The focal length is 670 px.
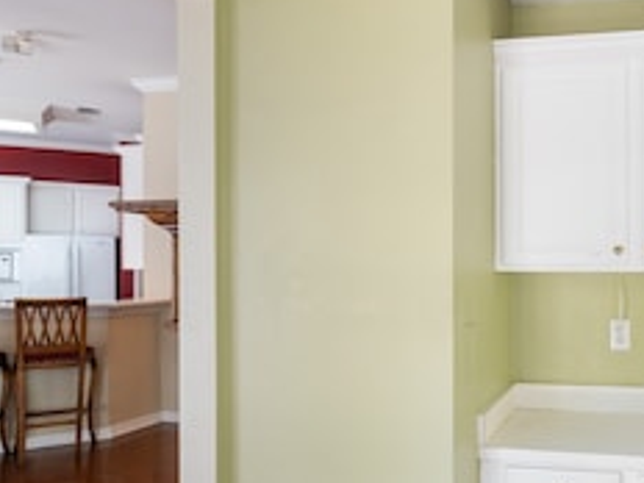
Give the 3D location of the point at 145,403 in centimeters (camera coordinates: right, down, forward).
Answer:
(-123, 127, 584)

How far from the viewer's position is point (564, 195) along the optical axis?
2.16 meters

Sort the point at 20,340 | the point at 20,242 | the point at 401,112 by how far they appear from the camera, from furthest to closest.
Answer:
1. the point at 20,242
2. the point at 20,340
3. the point at 401,112

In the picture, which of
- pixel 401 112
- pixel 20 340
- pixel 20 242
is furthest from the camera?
pixel 20 242

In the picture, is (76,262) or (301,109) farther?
(76,262)

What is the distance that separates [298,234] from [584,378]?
4.07ft

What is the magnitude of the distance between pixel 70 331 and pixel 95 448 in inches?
32.9

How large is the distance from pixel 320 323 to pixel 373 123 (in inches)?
23.3

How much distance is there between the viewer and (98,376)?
5541mm

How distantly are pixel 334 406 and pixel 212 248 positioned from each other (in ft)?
1.88

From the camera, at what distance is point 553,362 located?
2.49 m

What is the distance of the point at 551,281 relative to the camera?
8.19 ft

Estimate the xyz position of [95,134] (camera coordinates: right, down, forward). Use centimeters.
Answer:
(-197, -100, 745)

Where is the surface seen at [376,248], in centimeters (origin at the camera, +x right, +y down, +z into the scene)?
(17, 2, 194)

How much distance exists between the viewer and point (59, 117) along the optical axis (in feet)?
21.8

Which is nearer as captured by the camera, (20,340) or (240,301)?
(240,301)

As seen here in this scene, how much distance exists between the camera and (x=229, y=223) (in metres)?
2.15

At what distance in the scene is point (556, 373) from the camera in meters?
2.48

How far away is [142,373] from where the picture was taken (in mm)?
5829

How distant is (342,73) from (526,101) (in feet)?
2.16

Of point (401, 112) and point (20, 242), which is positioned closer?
point (401, 112)

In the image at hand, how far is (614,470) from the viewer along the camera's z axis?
185 cm

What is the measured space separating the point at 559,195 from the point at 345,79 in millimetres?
793
